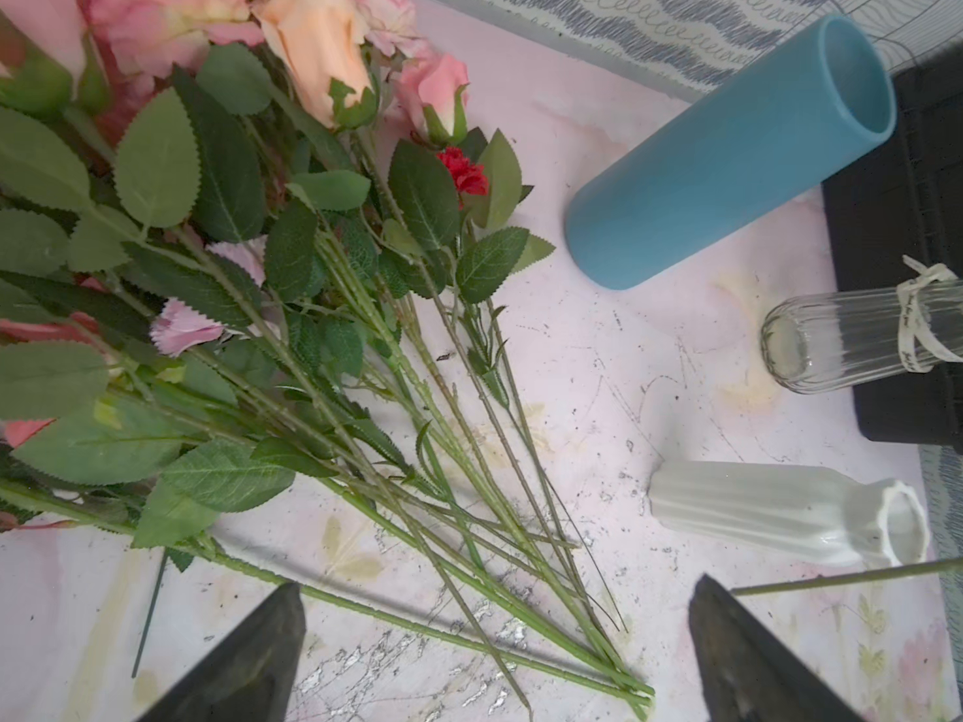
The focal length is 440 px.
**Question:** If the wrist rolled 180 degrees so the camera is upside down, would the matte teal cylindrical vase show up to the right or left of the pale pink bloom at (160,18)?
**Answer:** left

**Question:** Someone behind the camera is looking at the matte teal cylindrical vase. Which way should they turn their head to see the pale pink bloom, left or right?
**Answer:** left

